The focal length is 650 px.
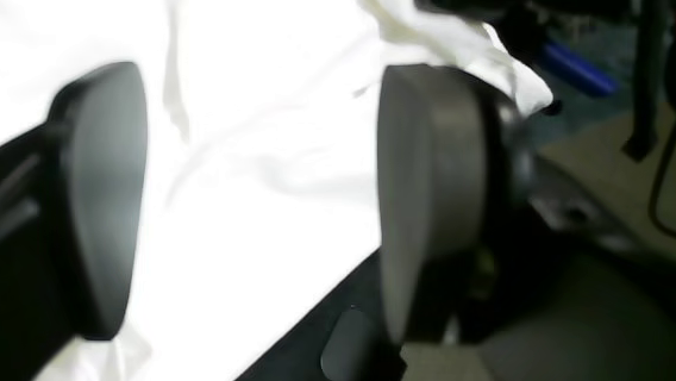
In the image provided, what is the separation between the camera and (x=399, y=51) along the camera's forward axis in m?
0.322

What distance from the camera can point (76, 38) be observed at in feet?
0.784

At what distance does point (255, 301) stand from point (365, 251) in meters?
0.057

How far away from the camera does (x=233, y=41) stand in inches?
10.75

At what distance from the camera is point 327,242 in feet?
0.910

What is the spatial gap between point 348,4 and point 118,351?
0.616 feet

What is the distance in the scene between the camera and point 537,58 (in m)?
0.395

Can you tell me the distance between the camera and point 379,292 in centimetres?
28.6

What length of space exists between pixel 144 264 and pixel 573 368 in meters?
0.184

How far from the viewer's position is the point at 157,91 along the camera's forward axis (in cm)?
24.8

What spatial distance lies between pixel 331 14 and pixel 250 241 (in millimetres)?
117

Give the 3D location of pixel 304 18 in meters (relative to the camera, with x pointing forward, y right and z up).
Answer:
(0.295, -0.016, 0.079)

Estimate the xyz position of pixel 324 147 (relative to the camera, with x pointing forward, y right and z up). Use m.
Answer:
(0.287, -0.007, 0.019)

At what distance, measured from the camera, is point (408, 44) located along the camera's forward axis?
325mm

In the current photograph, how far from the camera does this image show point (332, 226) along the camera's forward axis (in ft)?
0.920

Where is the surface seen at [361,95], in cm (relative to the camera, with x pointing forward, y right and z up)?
(30.5, 1.0, 4.5)
